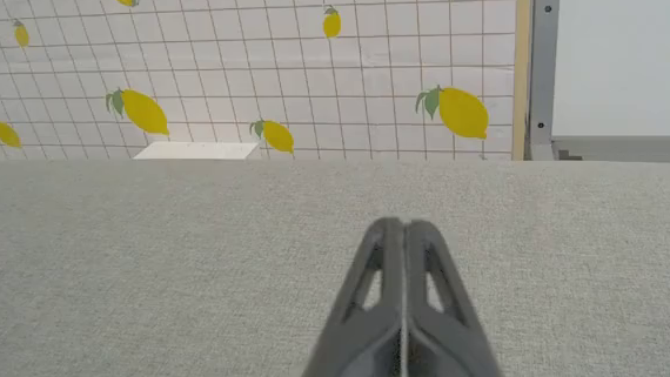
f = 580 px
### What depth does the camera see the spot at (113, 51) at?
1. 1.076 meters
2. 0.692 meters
1. 1.076 meters

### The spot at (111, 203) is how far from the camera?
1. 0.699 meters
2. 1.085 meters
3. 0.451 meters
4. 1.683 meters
3. 0.451 meters

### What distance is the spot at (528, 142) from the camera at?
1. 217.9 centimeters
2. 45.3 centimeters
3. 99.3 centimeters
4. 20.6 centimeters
3. 99.3 centimeters

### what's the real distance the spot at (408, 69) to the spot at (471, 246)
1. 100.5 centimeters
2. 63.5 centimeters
2. 63.5 centimeters

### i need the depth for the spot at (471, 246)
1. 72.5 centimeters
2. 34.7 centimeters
2. 34.7 centimeters

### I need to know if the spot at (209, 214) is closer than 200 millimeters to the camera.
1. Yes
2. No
2. No

